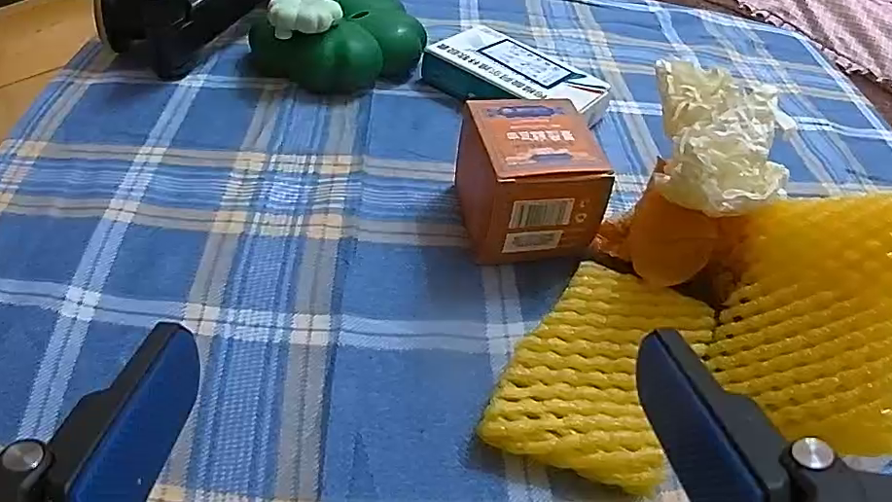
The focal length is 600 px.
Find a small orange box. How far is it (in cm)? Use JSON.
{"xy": [530, 180], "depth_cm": 19.5}
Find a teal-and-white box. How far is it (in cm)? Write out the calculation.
Position in the image: (515, 72)
Edge pixels: (425, 53), (609, 89)
Size in pixels = √((609 − 425)² + (89 − 53)²) = 187 px
Real size ≈ 9.6 cm
Distance = focal length × real size ÷ size in pixels = 600 × 9.6 ÷ 187 = 30.8 cm
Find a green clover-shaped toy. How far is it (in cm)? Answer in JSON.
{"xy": [340, 38], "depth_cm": 29.3}
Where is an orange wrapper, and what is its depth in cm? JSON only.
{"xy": [672, 243], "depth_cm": 20.0}
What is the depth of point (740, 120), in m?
0.178
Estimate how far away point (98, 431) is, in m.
0.074
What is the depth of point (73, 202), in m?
0.224
